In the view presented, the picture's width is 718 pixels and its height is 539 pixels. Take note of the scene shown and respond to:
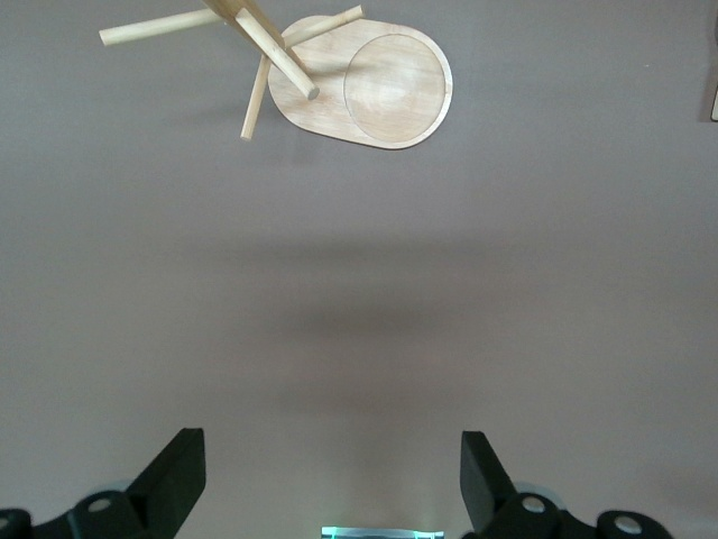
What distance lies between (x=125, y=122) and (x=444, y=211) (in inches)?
16.15

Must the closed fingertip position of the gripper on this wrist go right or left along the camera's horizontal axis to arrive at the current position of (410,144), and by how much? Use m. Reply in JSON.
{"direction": "right", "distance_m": 0.068}

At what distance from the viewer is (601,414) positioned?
2.025ft

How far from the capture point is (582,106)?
510 millimetres

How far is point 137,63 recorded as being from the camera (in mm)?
512

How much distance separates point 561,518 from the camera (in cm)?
9.9

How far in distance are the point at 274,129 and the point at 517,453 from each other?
1.852 ft

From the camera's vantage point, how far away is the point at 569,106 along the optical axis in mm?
510

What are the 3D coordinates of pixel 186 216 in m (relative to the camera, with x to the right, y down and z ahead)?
(-0.227, -0.075, 0.559)

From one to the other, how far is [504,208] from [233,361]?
41.9 cm

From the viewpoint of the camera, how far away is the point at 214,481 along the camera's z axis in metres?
0.67

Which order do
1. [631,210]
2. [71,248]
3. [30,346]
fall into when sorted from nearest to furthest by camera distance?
1. [631,210]
2. [71,248]
3. [30,346]

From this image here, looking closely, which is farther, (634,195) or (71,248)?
(71,248)

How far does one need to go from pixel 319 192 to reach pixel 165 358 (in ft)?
1.06

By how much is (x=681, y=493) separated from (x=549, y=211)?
1.599 ft

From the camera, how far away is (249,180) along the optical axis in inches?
21.45

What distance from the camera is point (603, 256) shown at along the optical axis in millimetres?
557

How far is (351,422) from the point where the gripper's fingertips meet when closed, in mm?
494

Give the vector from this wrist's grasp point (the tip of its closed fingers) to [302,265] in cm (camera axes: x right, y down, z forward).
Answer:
(-6.9, -7.4, 40.8)

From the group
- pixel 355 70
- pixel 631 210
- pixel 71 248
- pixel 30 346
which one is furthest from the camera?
pixel 30 346

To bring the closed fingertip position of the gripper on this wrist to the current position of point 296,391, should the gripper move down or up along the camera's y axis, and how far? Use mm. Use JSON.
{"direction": "down", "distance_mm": 105}

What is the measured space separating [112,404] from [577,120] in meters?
0.74

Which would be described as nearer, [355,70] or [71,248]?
[355,70]

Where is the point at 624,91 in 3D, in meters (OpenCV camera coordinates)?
(0.306, -0.214, 0.504)

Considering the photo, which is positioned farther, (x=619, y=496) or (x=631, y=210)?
(x=619, y=496)

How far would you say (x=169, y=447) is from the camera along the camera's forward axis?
13.4cm

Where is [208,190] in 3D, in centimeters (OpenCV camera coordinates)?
(-19.6, -10.6, 55.0)
